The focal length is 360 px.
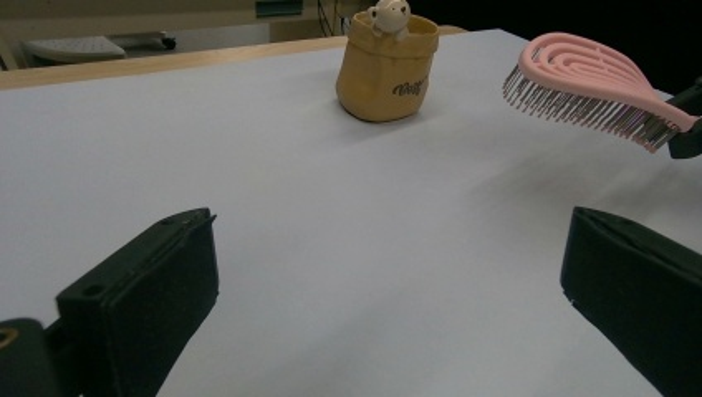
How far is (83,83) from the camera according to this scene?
0.316m

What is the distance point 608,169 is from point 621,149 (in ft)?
0.178

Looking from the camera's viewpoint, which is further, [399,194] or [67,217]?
[399,194]

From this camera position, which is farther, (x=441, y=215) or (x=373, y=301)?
(x=441, y=215)

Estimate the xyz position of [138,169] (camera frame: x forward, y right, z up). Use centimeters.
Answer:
(23.8, -14.2, 1.9)

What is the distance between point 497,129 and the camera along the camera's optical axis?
1.140ft

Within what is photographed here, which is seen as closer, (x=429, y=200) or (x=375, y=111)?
(x=429, y=200)

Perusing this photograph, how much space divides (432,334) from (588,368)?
0.247 ft

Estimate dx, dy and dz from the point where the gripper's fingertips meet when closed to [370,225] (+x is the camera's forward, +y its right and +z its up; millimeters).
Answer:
(111, 2, -9)

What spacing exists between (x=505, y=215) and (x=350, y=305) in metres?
0.135

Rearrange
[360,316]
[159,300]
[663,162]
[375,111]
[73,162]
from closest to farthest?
[159,300], [360,316], [73,162], [375,111], [663,162]

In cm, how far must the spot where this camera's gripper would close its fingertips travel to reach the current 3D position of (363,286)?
8.5

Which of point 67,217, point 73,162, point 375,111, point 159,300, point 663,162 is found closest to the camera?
point 159,300

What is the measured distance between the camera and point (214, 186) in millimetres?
235

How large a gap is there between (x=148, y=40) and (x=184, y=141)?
197.7cm

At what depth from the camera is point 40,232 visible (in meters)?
0.189

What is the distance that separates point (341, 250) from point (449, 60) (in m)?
0.383

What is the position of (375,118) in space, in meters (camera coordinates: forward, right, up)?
(0.319, 0.021, 0.071)

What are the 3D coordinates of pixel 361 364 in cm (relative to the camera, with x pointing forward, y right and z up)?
(15.8, 0.4, -7.3)

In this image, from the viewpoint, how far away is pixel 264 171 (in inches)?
9.94

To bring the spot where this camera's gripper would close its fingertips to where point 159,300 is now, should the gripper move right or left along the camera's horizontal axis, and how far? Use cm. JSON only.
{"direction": "left", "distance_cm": 4.5}

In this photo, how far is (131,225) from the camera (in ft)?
0.658

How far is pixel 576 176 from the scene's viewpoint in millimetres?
303

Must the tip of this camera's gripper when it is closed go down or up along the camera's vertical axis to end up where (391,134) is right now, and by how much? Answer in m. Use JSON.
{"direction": "up", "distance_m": 0.063}

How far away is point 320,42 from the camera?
534 millimetres

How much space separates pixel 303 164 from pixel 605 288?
21.4 cm

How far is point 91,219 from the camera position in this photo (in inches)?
7.89
